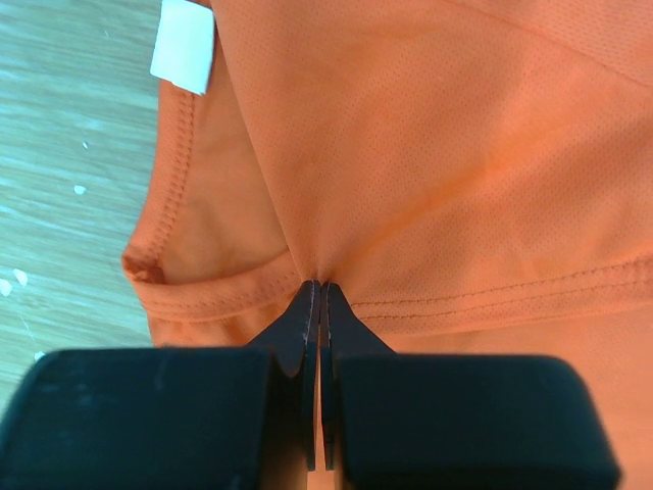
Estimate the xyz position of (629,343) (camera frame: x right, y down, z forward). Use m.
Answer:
(0.115, 0.038, 0.151)

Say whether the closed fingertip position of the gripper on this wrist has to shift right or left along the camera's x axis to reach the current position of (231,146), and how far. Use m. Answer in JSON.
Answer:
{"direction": "left", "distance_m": 0.033}

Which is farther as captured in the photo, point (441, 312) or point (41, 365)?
point (441, 312)

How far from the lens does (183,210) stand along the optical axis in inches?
6.02

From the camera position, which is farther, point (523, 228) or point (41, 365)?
point (523, 228)

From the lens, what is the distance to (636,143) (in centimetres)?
12.6

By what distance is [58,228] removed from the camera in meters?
0.164

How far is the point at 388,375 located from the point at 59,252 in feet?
0.585

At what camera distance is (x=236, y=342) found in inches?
6.42

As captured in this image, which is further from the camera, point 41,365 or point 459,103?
point 459,103

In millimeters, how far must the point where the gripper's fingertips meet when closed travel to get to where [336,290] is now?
17

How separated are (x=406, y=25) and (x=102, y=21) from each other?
10.6cm

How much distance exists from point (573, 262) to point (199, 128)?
142 mm

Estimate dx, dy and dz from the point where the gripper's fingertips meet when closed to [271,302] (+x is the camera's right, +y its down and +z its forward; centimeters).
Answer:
(-1.9, 0.5, 0.7)

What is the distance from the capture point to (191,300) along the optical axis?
15.3 centimetres

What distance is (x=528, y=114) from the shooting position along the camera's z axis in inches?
5.04

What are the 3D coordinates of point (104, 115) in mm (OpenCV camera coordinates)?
(-84, -48, 149)

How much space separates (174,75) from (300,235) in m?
0.070

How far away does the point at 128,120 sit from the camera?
0.149 meters

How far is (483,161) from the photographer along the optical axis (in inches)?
5.22

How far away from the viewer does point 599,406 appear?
160 millimetres

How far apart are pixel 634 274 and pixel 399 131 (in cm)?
9.7

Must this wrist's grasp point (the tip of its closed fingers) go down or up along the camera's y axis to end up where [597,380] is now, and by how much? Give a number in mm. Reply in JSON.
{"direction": "down", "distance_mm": 36}

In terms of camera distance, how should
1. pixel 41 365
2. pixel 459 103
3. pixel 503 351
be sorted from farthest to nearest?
pixel 503 351, pixel 459 103, pixel 41 365

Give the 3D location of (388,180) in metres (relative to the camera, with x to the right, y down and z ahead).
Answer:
(0.020, -0.022, 0.136)

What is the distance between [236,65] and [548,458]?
135 mm

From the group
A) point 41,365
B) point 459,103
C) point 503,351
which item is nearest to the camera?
point 41,365
